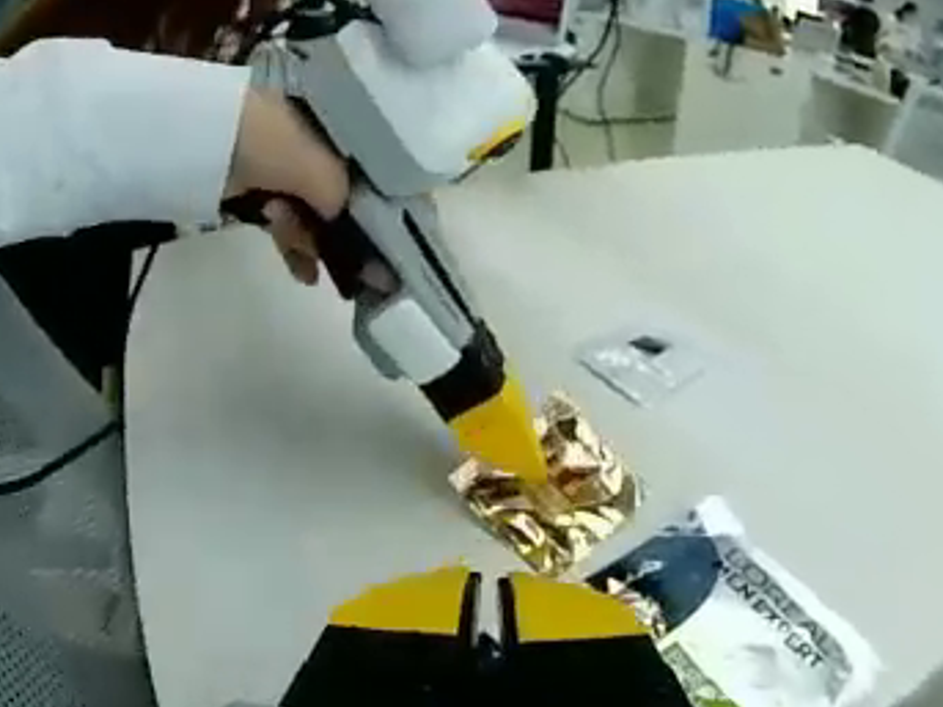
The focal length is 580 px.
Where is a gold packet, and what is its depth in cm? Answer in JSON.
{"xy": [553, 521], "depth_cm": 22.7}
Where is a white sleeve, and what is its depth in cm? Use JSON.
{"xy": [119, 116], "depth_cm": 17.0}
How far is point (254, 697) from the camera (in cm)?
15.7
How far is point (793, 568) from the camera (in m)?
0.212
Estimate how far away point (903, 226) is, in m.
0.576
